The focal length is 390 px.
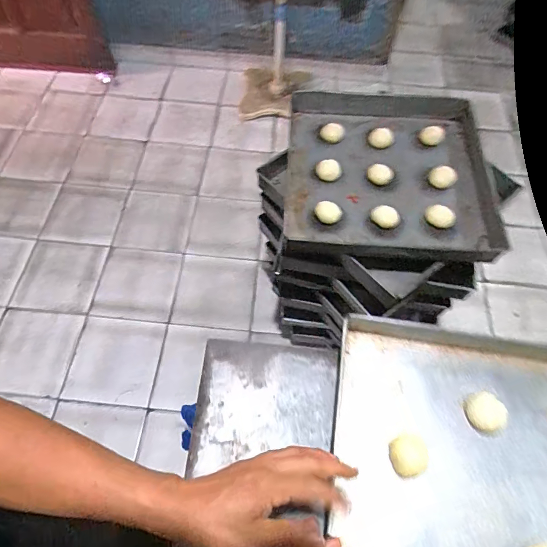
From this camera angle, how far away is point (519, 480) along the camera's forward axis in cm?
54.6

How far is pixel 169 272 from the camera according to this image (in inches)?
59.51

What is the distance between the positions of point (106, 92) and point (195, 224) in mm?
998

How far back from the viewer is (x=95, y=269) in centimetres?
157.4

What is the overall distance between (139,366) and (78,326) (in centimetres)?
28.2

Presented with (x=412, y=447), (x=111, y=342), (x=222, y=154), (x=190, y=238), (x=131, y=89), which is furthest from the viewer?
(x=131, y=89)

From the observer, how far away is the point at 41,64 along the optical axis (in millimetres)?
2010

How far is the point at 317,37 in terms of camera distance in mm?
1994

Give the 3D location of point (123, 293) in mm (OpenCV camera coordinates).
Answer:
(-566, 74, 1462)

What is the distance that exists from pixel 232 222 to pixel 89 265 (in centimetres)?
60.4

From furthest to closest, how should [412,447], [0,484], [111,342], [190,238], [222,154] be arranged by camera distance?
1. [222,154]
2. [190,238]
3. [111,342]
4. [412,447]
5. [0,484]

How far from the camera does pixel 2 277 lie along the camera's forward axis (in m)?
1.508

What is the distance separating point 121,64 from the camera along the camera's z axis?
211.5 cm

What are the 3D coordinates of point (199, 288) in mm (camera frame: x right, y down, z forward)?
(-283, 57, 1486)

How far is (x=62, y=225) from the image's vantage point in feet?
5.284

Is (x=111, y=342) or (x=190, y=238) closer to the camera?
(x=111, y=342)

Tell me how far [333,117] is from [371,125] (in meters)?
0.107

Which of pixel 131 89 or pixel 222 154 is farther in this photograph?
pixel 131 89

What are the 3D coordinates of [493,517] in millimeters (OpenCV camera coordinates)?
(299, 332, 528)

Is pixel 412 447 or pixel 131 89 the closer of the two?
pixel 412 447

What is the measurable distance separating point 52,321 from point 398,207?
4.135 feet

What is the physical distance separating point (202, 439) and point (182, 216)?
122.8 cm

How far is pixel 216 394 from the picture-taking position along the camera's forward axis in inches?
23.21
